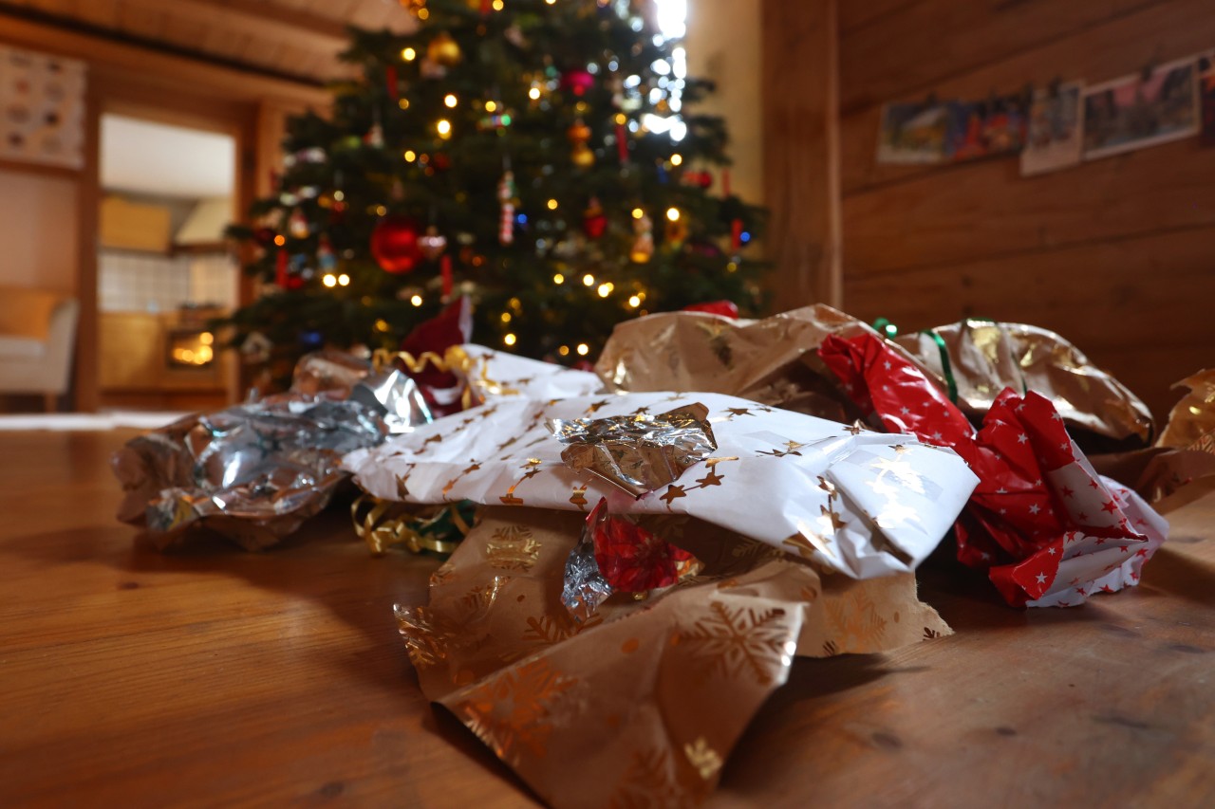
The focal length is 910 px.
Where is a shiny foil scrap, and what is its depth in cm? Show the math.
Pixel: (243, 467)
Edge pixels: (120, 508), (386, 428)
Span in pixels = √((386 - 120)² + (508 - 428)²) = 278 px
Physical span ≈ 21.2 cm
Depth = focal length · physical span / span in pixels = 910 · 21.2 / 278 = 69.4 cm
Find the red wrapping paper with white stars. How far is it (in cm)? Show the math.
Pixel: (1016, 485)
Edge pixels: (829, 337), (1132, 584)
Span in pixels = √((1132 - 829)² + (584 - 337)²) = 391 px
Physical span ≈ 22.8 cm
Depth = focal length · physical span / span in pixels = 910 · 22.8 / 391 = 53.1 cm
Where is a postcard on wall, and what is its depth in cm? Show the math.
Pixel: (1141, 109)
Edge pixels: (1084, 135), (1196, 86)
Span in pixels = √((1196 - 1084)² + (135 - 86)²) = 122 px
Physical span ≈ 16.5 cm
Depth = focal length · physical span / span in pixels = 910 · 16.5 / 122 = 123.1 cm
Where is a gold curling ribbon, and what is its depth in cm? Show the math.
Pixel: (448, 366)
Edge pixels: (376, 350), (517, 393)
Span in pixels = √((517 - 376)² + (393 - 350)²) = 147 px
Physical span ≈ 12.8 cm
Depth = focal length · physical span / span in pixels = 910 · 12.8 / 147 = 79.2 cm
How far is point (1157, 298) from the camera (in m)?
1.24
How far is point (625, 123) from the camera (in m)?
1.59
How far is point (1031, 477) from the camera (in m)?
0.52
